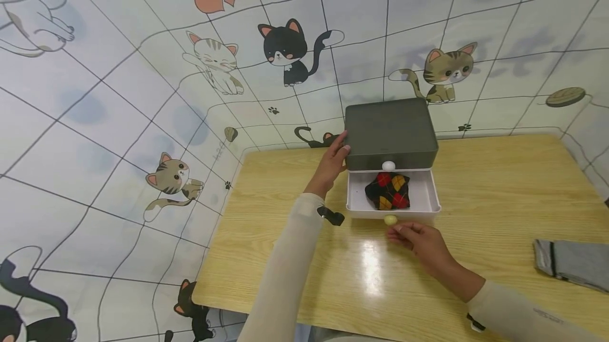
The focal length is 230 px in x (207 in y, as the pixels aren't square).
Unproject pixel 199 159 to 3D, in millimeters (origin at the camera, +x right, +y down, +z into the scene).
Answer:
(-299, -40, 668)

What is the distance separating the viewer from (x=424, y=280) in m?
0.518

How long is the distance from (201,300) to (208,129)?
0.535 meters

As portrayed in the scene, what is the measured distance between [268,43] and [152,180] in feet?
1.457

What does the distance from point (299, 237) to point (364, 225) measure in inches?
10.26

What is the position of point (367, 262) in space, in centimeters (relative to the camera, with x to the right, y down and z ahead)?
(16.5, 25.0, 56.0)

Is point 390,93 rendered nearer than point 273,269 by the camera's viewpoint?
No

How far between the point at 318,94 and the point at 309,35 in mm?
172

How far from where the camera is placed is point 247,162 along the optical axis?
2.913 feet

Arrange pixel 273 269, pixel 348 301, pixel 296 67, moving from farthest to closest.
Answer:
pixel 296 67, pixel 348 301, pixel 273 269

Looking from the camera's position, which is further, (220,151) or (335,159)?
(220,151)

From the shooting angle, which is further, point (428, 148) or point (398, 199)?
point (398, 199)

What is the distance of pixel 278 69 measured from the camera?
0.576 metres

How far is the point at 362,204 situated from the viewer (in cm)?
56.7

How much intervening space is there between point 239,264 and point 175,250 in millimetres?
176

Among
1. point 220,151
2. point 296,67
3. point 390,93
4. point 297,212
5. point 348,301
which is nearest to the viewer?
point 297,212

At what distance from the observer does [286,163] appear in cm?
83.1

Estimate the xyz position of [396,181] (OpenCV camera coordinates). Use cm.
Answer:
(23.1, 2.6, 54.6)

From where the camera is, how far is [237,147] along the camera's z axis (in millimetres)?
848

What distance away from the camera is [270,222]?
0.702m

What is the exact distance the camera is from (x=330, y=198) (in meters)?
0.715

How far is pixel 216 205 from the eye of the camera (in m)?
0.734

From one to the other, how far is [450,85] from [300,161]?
501 millimetres
